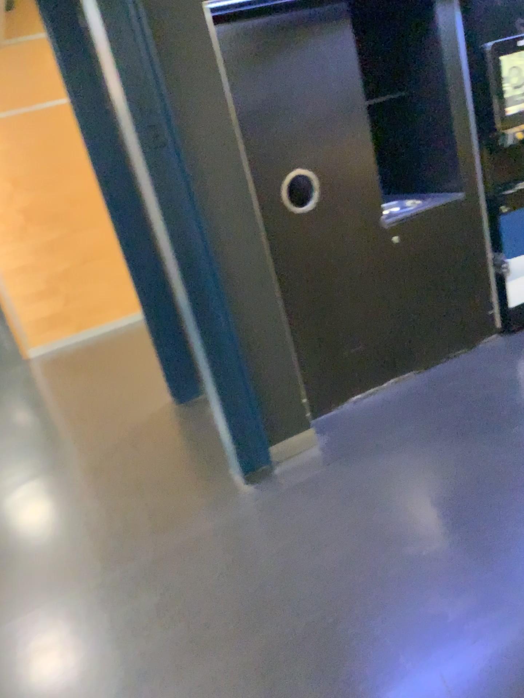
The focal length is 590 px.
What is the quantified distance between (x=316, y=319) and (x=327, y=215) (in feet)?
1.62

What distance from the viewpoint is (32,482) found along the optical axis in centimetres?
309

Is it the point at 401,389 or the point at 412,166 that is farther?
the point at 412,166

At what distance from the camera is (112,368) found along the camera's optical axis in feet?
15.0

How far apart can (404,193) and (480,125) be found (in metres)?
0.50

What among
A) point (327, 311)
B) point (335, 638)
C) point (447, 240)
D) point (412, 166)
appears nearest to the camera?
point (335, 638)

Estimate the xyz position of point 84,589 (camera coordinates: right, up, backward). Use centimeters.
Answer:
(-65, -92, -217)

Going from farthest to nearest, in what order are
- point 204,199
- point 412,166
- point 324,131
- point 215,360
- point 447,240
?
point 412,166, point 447,240, point 324,131, point 215,360, point 204,199

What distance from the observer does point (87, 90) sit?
117 inches

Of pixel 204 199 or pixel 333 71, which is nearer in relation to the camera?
pixel 204 199

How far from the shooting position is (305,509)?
229 cm

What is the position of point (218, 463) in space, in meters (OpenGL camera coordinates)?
(-0.20, -0.58, -2.80)

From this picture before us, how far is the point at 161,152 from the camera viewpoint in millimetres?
2166

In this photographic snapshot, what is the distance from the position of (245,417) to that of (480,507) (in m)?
1.00

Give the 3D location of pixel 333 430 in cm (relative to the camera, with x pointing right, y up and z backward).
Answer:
(34, -42, -278)

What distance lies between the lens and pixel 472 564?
181 centimetres

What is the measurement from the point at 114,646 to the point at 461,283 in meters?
2.40

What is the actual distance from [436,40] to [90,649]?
2.94 m

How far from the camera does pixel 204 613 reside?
1914 millimetres

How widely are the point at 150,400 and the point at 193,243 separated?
5.56 ft

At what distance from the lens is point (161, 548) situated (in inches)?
90.1

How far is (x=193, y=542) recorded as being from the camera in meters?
2.27
